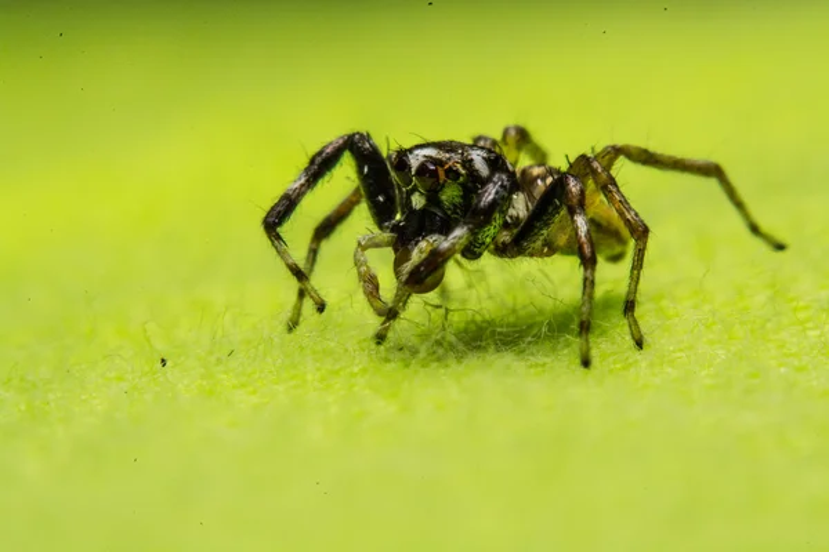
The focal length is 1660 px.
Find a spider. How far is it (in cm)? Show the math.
Pixel: (482, 213)
Edge pixels: (263, 221), (781, 242)
Size in the image = √((781 - 263)² + (242 - 221)²) = 518 px
Real size ≈ 1.1 cm
Distance from the camera = focal length · real size / size in the image = 1660 · 1.1 / 518 = 3.5 cm
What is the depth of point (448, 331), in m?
0.035
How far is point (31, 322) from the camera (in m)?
0.039
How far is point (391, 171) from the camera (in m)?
0.036
